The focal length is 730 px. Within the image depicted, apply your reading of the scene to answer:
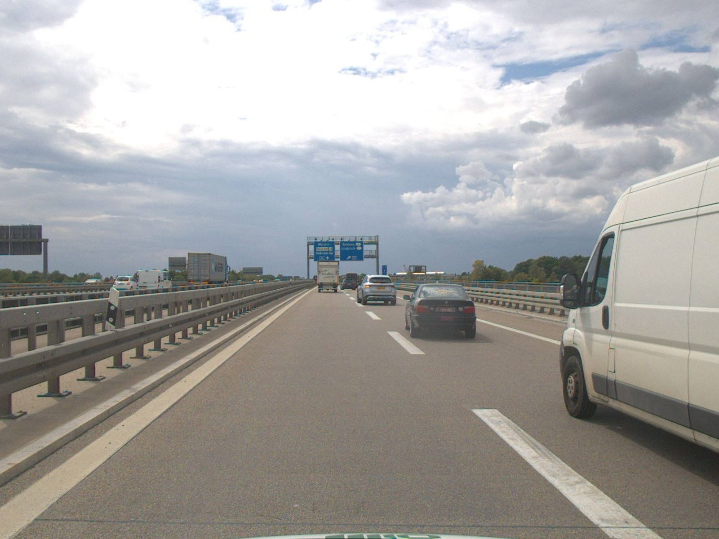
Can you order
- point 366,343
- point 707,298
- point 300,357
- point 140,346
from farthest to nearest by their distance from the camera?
point 366,343 → point 300,357 → point 140,346 → point 707,298

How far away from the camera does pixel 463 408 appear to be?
8.52 meters

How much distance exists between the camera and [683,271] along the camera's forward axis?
19.1 feet

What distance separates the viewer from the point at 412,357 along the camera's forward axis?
1388cm

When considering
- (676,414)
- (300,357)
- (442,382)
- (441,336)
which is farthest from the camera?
(441,336)

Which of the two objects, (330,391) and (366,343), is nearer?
(330,391)

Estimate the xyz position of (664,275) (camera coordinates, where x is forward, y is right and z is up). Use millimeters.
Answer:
(6131, 2553, -47)

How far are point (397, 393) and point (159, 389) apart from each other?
10.4 feet

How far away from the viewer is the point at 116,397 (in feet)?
28.3

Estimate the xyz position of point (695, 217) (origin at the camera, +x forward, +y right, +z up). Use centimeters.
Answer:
(574, 263, 39)

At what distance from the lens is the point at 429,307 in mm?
17098

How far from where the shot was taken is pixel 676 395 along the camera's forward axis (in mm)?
5869

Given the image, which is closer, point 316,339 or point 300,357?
point 300,357

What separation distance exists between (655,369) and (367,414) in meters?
3.14

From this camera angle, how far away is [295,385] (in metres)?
10.2

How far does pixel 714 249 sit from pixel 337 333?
14.4m

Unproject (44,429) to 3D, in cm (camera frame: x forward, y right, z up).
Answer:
(672, -294, -142)

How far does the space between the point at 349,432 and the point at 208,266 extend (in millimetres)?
72270

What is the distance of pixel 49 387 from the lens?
27.8ft

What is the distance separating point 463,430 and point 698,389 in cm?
242

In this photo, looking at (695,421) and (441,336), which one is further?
(441,336)

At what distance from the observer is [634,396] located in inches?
264

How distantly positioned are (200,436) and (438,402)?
318 centimetres
